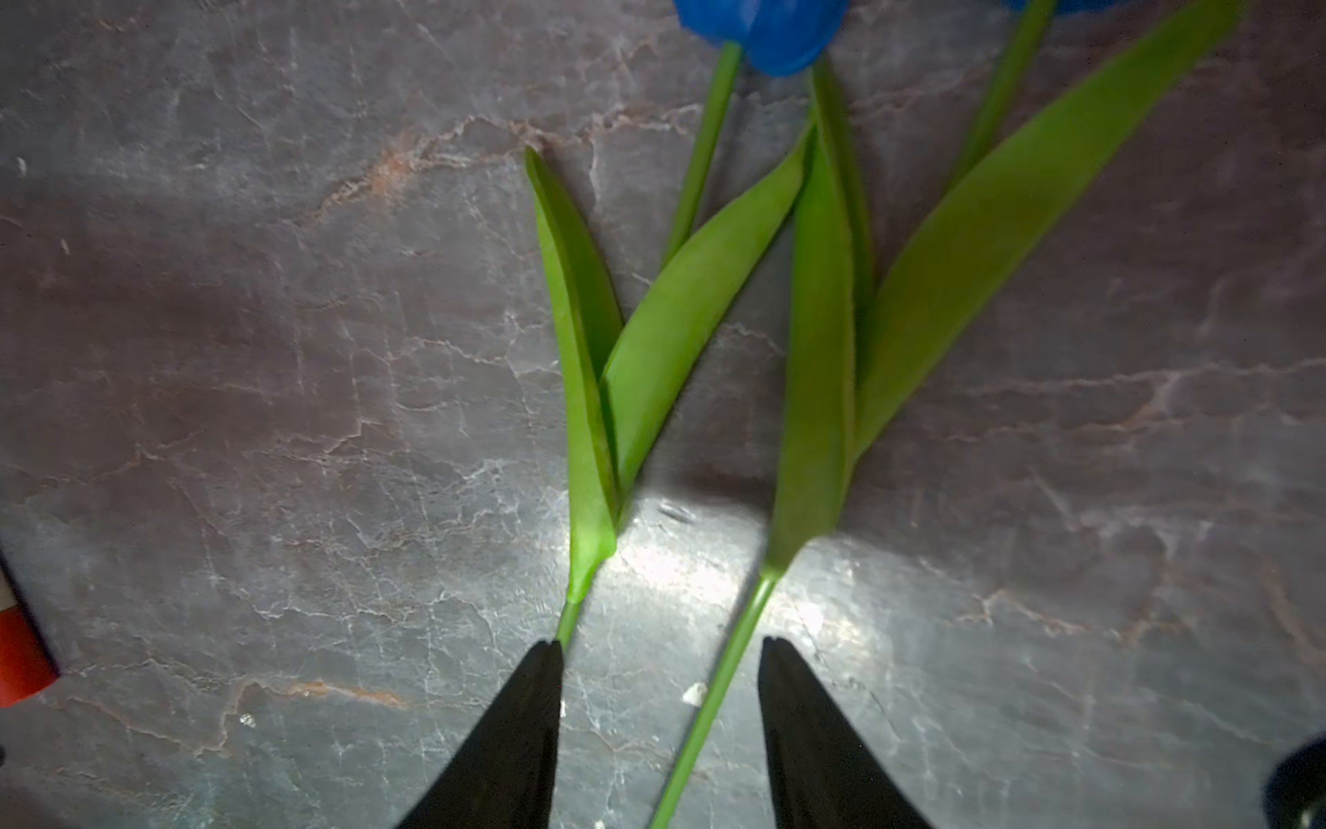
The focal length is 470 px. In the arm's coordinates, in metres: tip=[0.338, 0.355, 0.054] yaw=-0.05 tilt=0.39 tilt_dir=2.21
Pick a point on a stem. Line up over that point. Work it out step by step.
Stem: pixel (729, 61)
Spot straight below the gripper: (692, 572)
Offset right in the image ≈ 0.007 m
Offset up in the image ≈ 0.121 m
Image right, in the arm's axes = (cos(yaw), sin(yaw)) = (cos(-0.05), sin(-0.05)) = (0.999, -0.050)
Image up, in the arm's axes = (-sin(yaw), cos(yaw)) = (0.050, 0.999)
Move = offset right * image right + offset up * image up = 0.007 * (0.999, -0.050) + 0.121 * (0.050, 0.999) = (0.013, 0.121) m
Goal = tip + move = (0.338, 0.355) + (0.013, 0.121) = (0.351, 0.476) m
Distance to move = sqrt(0.013^2 + 0.121^2) = 0.122 m
Lined up before the move (within 0.02 m)? 0.122 >= 0.02, so no
